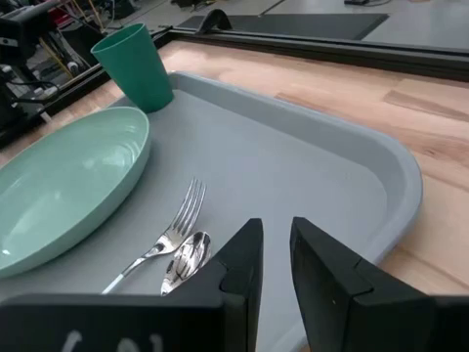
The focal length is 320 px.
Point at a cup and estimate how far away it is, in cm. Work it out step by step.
Pixel: (126, 53)
Endpoints: (115, 32), (154, 111)
Apparent span = sqrt((154 - 115)^2 + (111 - 32)^2) = 88 px
Actual span ≈ 11.6 cm
Depth = focal length * actual span / apparent span = 320 * 11.6 / 88 = 42.2 cm
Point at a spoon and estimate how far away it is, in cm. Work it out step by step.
Pixel: (193, 254)
Endpoints: (161, 286), (209, 237)
Apparent span = sqrt((209 - 161)^2 + (286 - 237)^2) = 69 px
Actual span ≈ 4.9 cm
Depth = focal length * actual span / apparent span = 320 * 4.9 / 69 = 22.7 cm
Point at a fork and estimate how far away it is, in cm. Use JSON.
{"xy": [171, 239], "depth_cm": 26.4}
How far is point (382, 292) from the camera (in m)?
0.06
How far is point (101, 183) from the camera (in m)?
0.36
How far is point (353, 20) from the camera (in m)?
2.80
